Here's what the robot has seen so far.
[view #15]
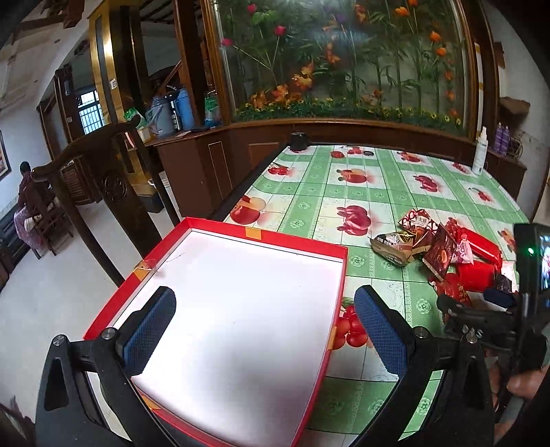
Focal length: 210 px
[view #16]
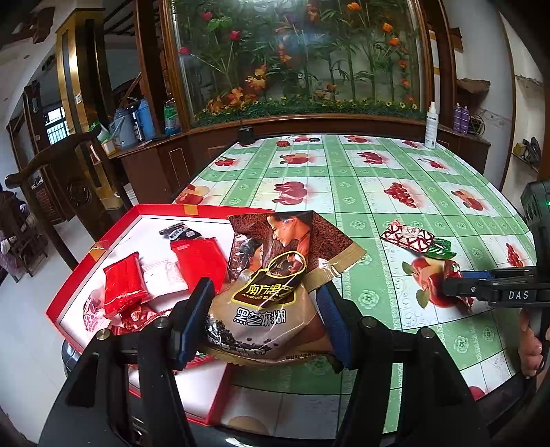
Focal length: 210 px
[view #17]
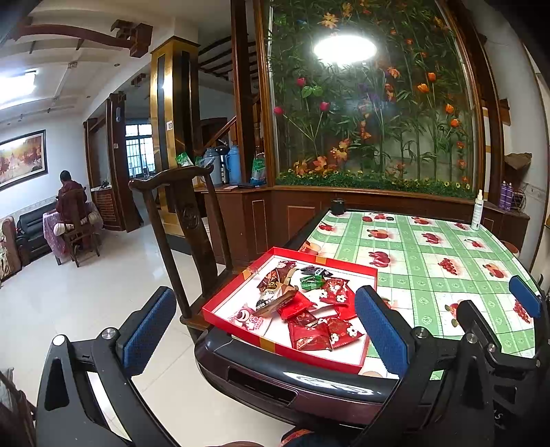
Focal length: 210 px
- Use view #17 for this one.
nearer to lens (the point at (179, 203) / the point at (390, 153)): The point at (179, 203)
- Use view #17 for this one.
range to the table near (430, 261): 0.4 m
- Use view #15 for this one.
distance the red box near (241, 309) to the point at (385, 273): 0.2 m
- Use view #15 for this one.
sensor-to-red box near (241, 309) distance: 0.2 m
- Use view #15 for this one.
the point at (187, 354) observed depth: 0.2 m
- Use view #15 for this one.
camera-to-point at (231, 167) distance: 1.6 m
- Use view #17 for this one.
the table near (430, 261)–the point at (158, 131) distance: 2.5 m
